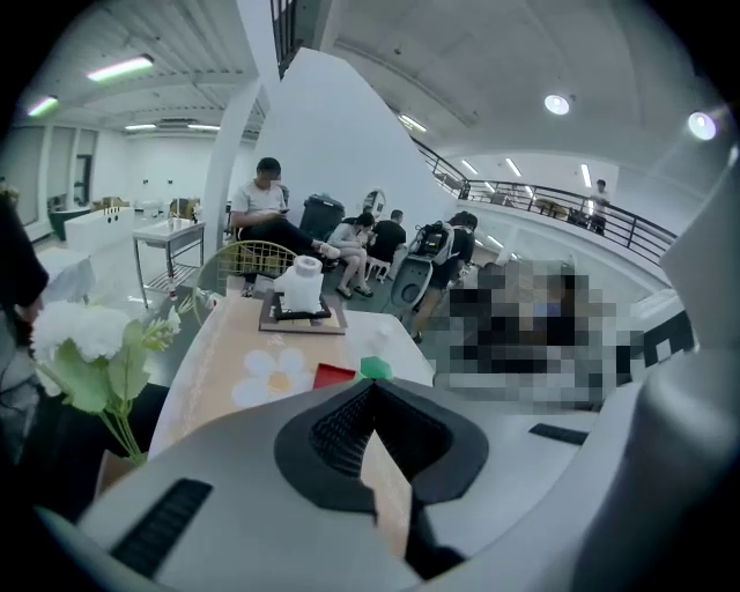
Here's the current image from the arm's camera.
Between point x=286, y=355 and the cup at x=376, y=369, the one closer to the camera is the cup at x=376, y=369.
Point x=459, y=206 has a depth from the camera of 4.9 m.
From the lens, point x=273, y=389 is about 0.3 m away.
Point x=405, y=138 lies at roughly 2.7 m from the camera.
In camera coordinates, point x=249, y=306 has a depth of 0.4 m.
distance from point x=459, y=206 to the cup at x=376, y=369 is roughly 6.2 m
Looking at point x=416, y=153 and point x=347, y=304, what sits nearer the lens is point x=347, y=304.
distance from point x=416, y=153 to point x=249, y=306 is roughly 4.1 m
